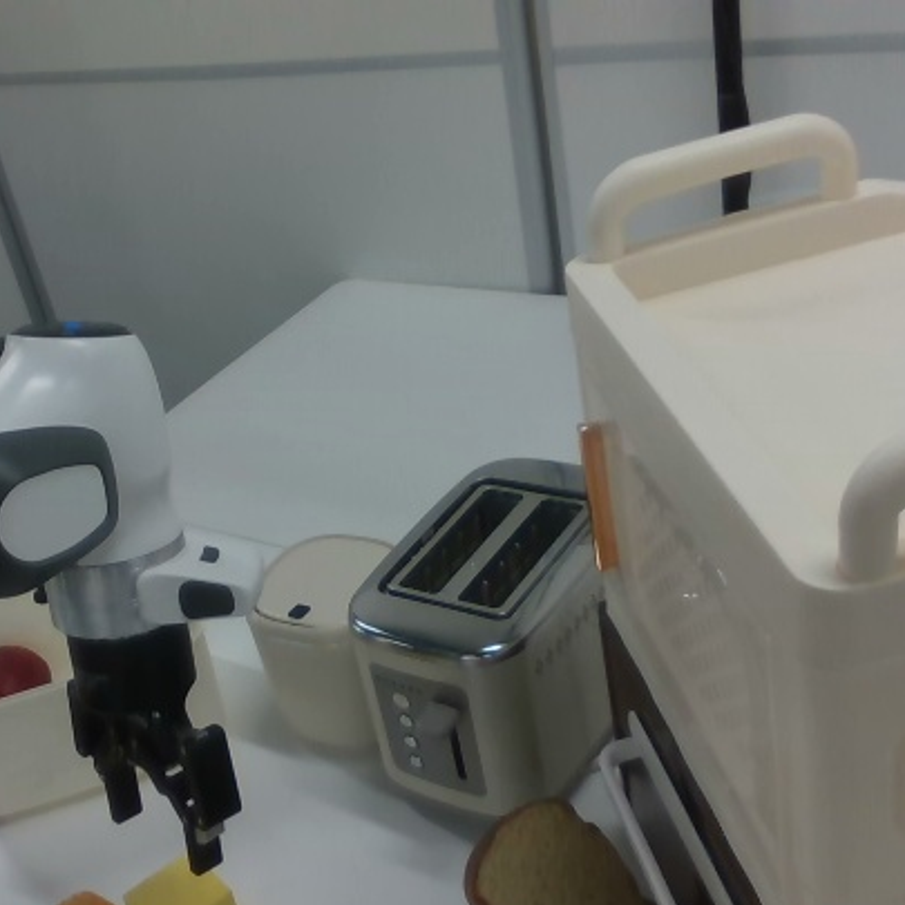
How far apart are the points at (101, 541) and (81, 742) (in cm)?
20.3
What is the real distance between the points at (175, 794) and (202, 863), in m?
0.052
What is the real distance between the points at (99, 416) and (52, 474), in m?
0.055
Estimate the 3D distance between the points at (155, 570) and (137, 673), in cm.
6.8
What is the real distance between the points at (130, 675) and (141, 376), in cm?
17.8
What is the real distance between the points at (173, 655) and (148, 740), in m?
0.060
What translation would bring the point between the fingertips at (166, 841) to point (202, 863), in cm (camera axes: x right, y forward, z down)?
2.7, -4.4, 0.4
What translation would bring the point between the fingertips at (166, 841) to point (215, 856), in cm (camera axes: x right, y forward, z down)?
3.5, -4.3, 0.0
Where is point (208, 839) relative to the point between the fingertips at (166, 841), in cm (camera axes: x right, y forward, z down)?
3.1, -5.3, -1.3
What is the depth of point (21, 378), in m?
0.720
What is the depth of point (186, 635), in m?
0.827
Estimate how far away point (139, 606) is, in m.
0.784
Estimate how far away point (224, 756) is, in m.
0.813
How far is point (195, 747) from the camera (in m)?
0.799
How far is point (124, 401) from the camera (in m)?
0.747
